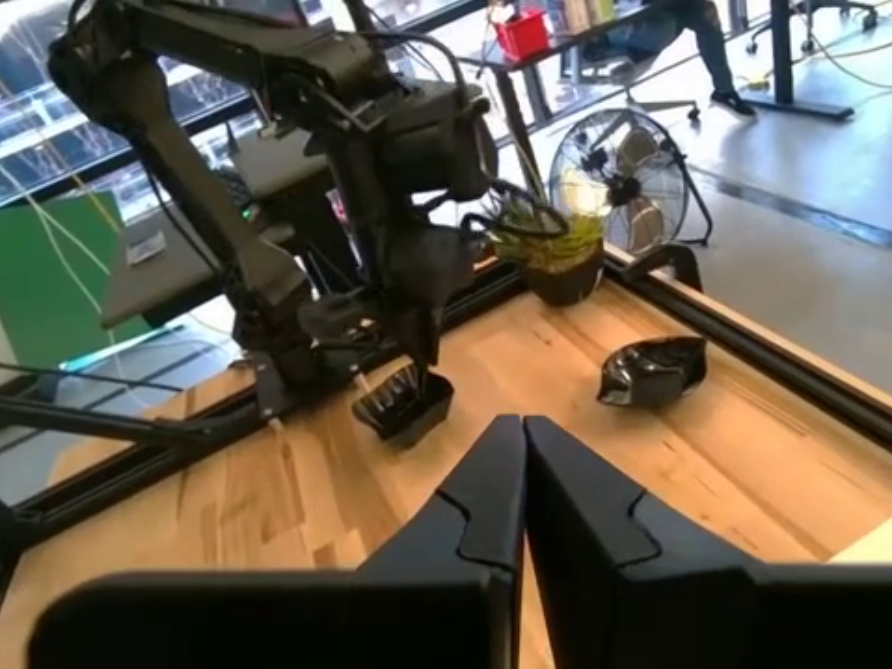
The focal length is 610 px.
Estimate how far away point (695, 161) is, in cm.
292.1
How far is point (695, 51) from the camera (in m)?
3.434
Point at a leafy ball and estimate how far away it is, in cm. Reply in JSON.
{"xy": [539, 233], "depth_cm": 64.5}
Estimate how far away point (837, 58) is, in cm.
329.9
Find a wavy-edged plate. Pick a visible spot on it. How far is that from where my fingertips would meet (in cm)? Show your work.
Where the fingertips would meet: pixel (530, 437), depth ≈ 10.9 cm
Wavy-edged plate: pixel (652, 371), depth ≈ 51.6 cm
Ahead = object depth - fingertip depth = 51.6 - 10.9 = 40.7 cm
Right of the fingertips ≈ 14.4 cm
Down from the fingertips ≈ 1.4 cm
Straight-line distance = sqrt(ahead^2 + right^2 + down^2) = sqrt(40.7^2 + 14.4^2 + 1.4^2) = 43.2 cm
